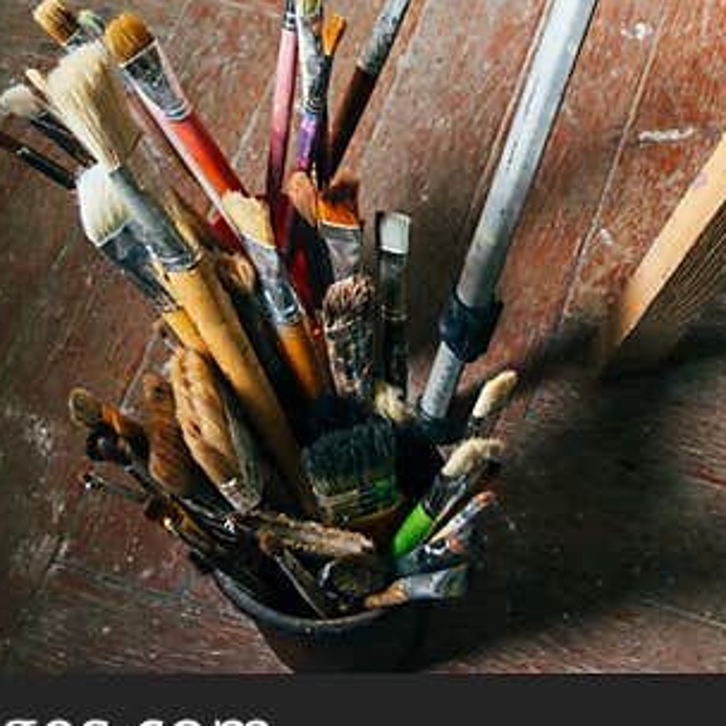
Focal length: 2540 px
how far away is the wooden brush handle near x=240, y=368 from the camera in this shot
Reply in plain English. The wooden brush handle near x=240, y=368 appears at a camera distance of 1.11 m.
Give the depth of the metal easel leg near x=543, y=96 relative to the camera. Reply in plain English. The metal easel leg near x=543, y=96 lies at roughly 1.16 m from the camera.
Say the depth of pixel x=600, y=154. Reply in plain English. The distance from the camera to pixel x=600, y=154 is 1.45 m.
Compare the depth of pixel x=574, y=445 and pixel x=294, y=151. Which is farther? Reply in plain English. Between pixel x=294, y=151 and pixel x=574, y=445, the one that lies farther from the camera is pixel x=574, y=445.
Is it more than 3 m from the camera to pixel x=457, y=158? no
